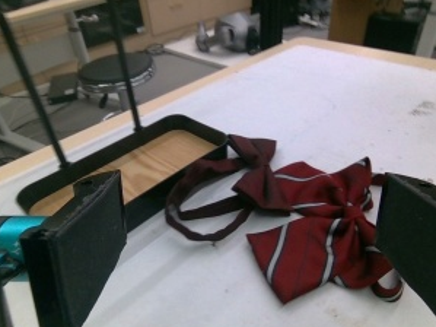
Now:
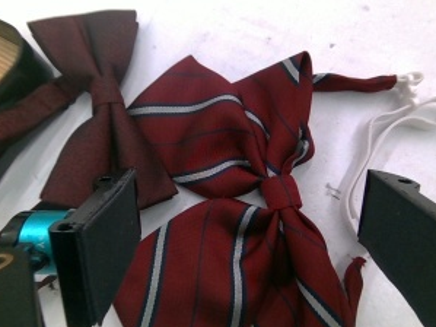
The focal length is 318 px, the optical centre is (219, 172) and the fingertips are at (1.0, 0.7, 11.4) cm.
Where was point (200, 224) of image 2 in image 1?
[306, 226]
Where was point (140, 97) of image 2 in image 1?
[278, 170]
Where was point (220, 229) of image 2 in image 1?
[318, 229]
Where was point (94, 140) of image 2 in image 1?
[256, 179]
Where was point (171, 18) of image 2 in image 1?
[293, 148]
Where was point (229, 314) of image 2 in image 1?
[324, 268]
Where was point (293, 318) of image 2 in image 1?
[364, 275]
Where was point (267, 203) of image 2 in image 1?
[347, 216]
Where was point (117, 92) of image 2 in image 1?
[268, 164]
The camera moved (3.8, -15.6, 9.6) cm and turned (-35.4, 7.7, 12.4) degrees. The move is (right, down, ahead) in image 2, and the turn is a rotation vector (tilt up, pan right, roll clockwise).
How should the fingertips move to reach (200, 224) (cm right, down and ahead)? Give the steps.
Match in image 1: (306, 226)
Lens distortion: small
With the camera's turn undone = (306, 226) rotated by (35.4, -7.7, -12.4) degrees = (255, 3)
Shift in y = 3 - 224 = -221 px
Pixels from centre = 3 - 172 = -169 px
Depth = (focal length * move down - pixels from centre * move ahead) / shift = (318 * (-15.6) - (-169) * 9.6) / (-221) = (-4960.8 - (-1622.4)) / (-221) = -3338.4 / (-221) = 15.1 cm
Right of the camera = (x - centre x) * depth / focal length = (200 - 219) * 15.1 / 318 = -0.9 cm
Down from the camera = (y - centre y) * depth / focal length = (224 - 172) * 15.1 / 318 = 2.5 cm
From the fingertips = (right, down, depth) - fingertips = (-0.9, 2.5, 15.1) - (1.0, 0.7, 11.4) = (-1.9, 1.8, 3.7) cm
If I closed now, would that point be between the fingertips? no
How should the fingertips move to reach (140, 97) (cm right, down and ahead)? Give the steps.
Match in image 1: (278, 170)
Lens distortion: small
With the camera's turn undone = (278, 170) rotated by (35.4, -7.7, -12.4) degrees = (215, -65)
Shift in y = -65 - 97 = -162 px
Pixels from centre = -65 - 172 = -237 px
Depth = (focal length * move down - pixels from centre * move ahead) / shift = (318 * (-15.6) - (-237) * 9.6) / (-162) = (-4960.8 - (-2275.2)) / (-162) = -2685.6 / (-162) = 16.6 cm
Right of the camera = (x - centre x) * depth / focal length = (140 - 219) * 16.6 / 318 = -4.1 cm
Down from the camera = (y - centre y) * depth / focal length = (97 - 172) * 16.6 / 318 = -3.9 cm
From the fingertips = (right, down, depth) - fingertips = (-4.1, -3.9, 16.6) - (1.0, 0.7, 11.4) = (-5.1, -4.6, 5.2) cm
If I closed now, would that point be between the fingertips? no
